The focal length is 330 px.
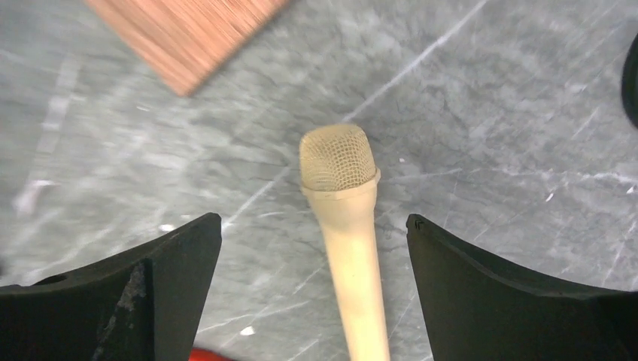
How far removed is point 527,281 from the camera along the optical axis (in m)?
0.07

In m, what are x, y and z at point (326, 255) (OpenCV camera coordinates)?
(0.001, 0.058, 0.249)

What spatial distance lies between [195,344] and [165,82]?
20.2 cm

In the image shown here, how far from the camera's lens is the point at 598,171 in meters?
0.26

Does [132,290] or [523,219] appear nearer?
[132,290]

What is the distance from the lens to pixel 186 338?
0.11 m

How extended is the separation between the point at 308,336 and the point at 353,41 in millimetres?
230

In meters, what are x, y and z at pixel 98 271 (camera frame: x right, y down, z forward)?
(-0.057, 0.023, 0.082)

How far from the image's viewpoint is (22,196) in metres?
0.21

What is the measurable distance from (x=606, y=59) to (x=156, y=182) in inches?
12.72

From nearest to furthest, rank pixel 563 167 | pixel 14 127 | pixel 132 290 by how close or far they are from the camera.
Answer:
pixel 132 290 < pixel 14 127 < pixel 563 167

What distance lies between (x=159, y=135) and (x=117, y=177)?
0.04m

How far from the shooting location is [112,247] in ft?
0.74

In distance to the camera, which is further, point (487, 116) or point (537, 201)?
point (537, 201)

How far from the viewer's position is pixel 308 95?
0.21 metres

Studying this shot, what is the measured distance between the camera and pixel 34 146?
0.20 m

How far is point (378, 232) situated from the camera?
249mm
